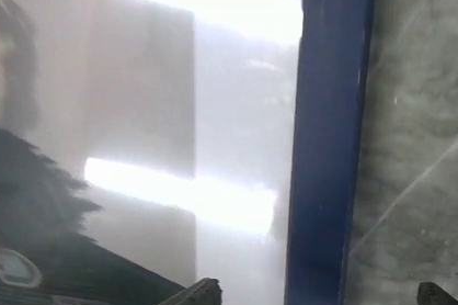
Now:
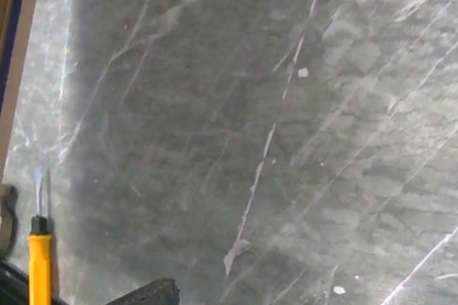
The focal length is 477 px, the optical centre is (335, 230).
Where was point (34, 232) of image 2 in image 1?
out of view
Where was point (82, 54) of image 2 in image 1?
out of view
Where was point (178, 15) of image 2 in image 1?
out of view
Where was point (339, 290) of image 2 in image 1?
out of view
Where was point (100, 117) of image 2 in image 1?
out of view
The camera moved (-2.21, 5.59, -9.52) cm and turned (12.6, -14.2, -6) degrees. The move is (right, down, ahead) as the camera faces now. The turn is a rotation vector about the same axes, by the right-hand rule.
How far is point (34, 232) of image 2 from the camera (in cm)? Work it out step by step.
Match in image 1: out of view, so can't triangulate
Depth by eye ≈ 41.6 cm
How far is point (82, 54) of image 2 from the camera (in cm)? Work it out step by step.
Match in image 1: out of view, so can't triangulate
Depth by eye ≈ 38.9 cm
